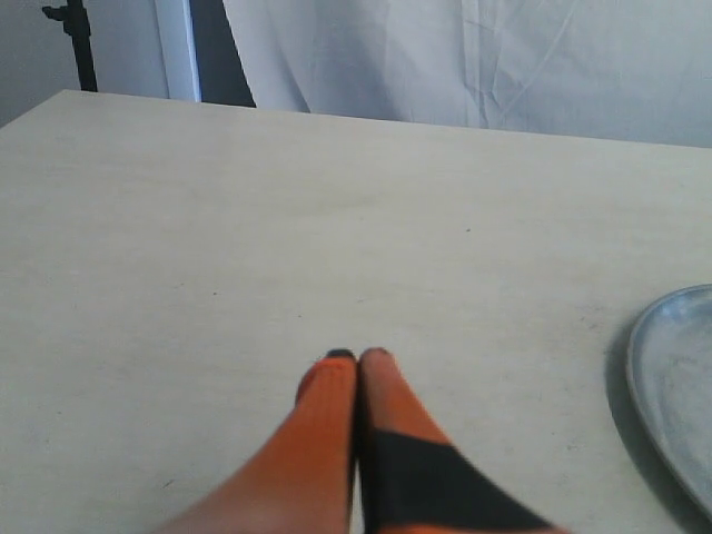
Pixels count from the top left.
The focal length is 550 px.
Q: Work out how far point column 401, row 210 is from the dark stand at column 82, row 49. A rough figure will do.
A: 502 mm
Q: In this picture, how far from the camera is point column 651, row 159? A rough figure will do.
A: 598 mm
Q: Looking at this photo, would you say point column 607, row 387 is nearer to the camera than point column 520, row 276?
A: yes
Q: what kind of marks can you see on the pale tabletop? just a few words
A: a few small dark specks
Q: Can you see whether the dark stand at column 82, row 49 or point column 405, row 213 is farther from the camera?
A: the dark stand at column 82, row 49
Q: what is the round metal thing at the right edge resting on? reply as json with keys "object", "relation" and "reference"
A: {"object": "round metal thing", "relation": "on", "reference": "table"}
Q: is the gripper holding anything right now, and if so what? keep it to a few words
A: nothing that i can see
